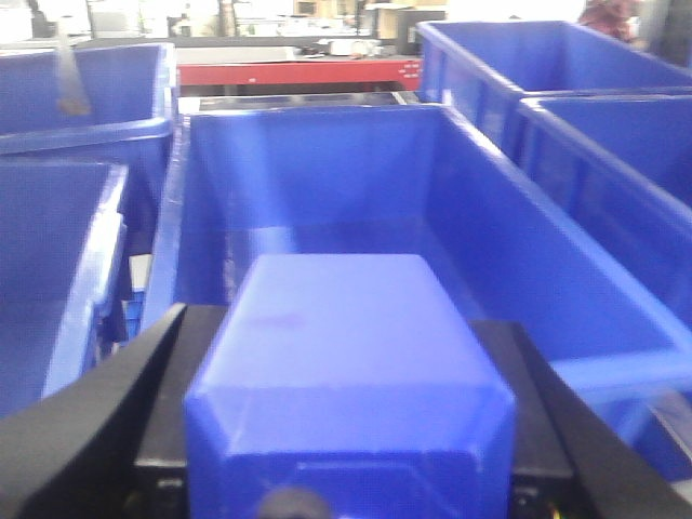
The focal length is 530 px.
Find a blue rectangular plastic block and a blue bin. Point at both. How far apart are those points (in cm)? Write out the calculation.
Blue rectangular plastic block: pixel (347, 386), depth ~ 7.1 cm
Blue bin: pixel (61, 221), depth ~ 56.1 cm
Gap across the image ~ 28.6 cm
Depth gap = 56.1 - 7.1 = 49.0 cm
Straight-line distance = sqrt(gap across the image**2 + depth gap**2) = sqrt(28.6**2 + 49.0**2) = 56.7 cm
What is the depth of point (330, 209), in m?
0.739
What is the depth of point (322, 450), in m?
0.063
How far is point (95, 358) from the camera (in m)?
0.316
